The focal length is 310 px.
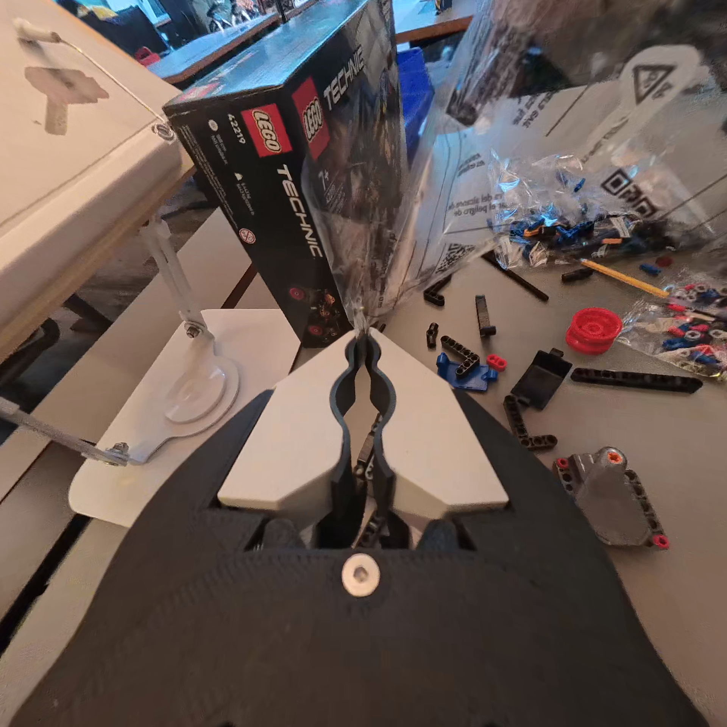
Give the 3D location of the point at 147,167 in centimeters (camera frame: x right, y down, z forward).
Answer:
(-12.7, -11.5, 17.9)

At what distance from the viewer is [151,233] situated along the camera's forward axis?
22.5 cm

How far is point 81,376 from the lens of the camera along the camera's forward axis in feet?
1.167

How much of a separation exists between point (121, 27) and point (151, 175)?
423.1 cm

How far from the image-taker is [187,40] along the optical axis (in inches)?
105.37

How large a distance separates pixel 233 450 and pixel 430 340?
0.215m

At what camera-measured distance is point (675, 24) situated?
124 millimetres

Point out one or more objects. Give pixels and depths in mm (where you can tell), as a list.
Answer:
- grey motor block [612, 497]: 161 mm
- clear plastic bag [492, 165]
- booklet stand [189, 369]: 309 mm
- grey desk [649, 589]: 155 mm
- black beams [635, 381]: 208 mm
- red wheel [595, 329]: 232 mm

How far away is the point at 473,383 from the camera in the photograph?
9.41 inches

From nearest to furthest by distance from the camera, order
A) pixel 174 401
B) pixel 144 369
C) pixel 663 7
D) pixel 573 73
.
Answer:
pixel 663 7 < pixel 573 73 < pixel 174 401 < pixel 144 369

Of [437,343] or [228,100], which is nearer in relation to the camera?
[228,100]

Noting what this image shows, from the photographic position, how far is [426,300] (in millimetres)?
303

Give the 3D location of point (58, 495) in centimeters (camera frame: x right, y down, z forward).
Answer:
(-26.8, 11.6, 26.8)

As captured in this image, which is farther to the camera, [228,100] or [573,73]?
[573,73]

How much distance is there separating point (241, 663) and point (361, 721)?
0.017 meters

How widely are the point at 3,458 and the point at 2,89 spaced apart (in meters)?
0.329

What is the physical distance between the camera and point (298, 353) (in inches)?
11.89

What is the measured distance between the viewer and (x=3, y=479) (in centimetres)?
29.1
